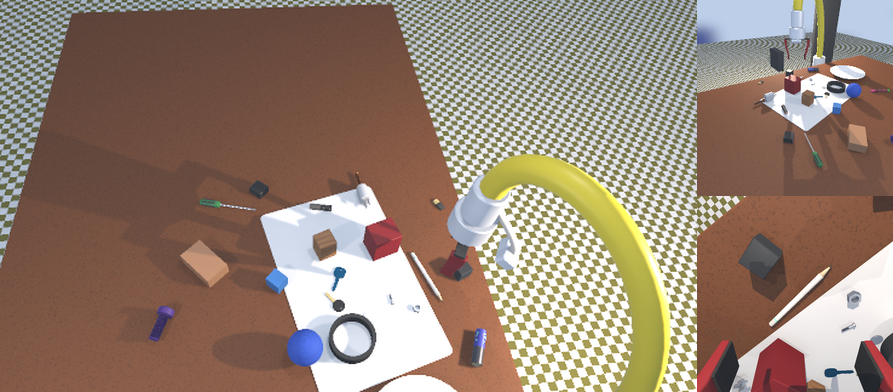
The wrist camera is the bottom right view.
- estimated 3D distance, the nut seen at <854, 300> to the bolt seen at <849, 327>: 49 millimetres
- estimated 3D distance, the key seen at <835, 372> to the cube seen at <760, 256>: 265 millimetres
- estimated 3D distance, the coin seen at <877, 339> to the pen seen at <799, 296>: 156 millimetres
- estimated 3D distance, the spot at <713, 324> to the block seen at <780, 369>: 127 millimetres
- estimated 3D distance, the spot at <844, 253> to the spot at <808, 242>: 46 millimetres
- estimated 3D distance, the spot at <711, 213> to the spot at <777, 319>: 856 millimetres
